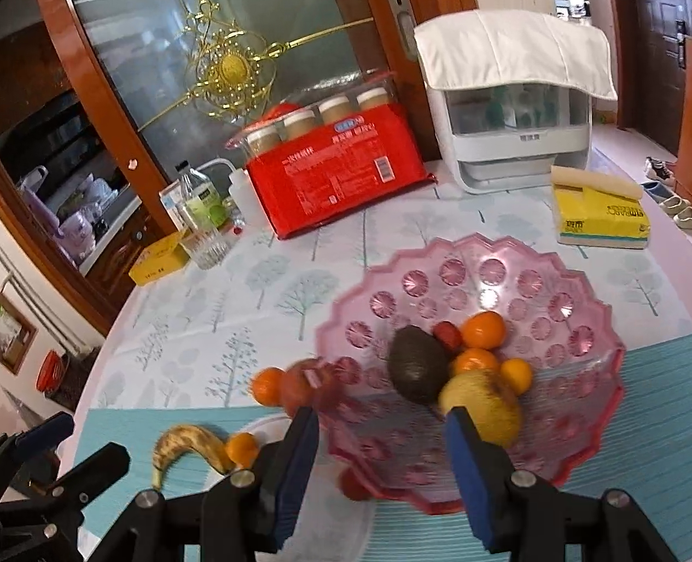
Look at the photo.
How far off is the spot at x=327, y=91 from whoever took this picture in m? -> 0.626 metres
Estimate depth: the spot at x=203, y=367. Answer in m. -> 0.449 metres
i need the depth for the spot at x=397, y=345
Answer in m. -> 0.300 metres
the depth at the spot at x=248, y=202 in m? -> 0.657 metres
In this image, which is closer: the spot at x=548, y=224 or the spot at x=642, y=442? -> The spot at x=642, y=442
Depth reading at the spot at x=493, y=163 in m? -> 0.471 metres
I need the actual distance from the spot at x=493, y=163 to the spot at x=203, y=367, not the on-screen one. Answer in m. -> 0.540 metres
